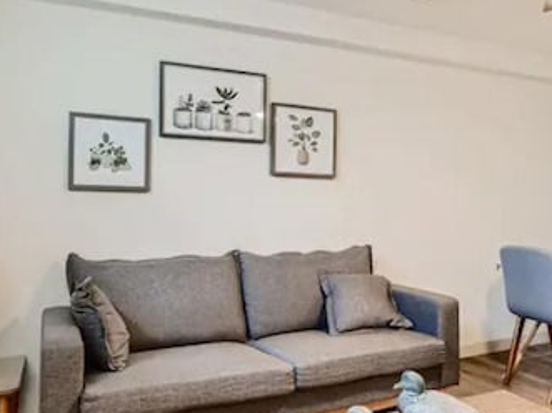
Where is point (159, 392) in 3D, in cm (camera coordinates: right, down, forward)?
(-46, 74, 221)

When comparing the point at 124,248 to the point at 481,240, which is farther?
the point at 481,240

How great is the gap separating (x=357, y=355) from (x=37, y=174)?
6.16ft

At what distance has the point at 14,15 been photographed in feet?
9.48

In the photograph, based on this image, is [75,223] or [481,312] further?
[481,312]

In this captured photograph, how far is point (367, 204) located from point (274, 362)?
1607 millimetres

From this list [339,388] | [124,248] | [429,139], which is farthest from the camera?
[429,139]

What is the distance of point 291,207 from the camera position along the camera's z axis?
3.53 m

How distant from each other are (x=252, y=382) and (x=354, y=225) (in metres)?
1.63

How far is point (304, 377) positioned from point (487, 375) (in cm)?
179

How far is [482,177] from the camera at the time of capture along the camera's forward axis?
4.21 meters

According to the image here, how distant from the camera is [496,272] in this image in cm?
424

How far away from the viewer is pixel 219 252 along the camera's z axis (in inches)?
130

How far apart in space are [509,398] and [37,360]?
2.28m

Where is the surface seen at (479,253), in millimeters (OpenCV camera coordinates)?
(1599, 373, 4185)

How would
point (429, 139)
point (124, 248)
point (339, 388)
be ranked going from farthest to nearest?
point (429, 139) > point (124, 248) > point (339, 388)

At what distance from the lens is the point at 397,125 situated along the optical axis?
3.90m

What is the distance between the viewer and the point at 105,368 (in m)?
2.36

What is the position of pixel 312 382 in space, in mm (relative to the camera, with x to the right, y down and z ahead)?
(172, 809, 2493)

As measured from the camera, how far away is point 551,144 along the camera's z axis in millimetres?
4539

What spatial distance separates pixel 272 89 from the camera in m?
3.50

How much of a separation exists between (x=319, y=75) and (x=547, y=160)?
7.41 feet

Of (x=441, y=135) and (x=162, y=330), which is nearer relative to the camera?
(x=162, y=330)
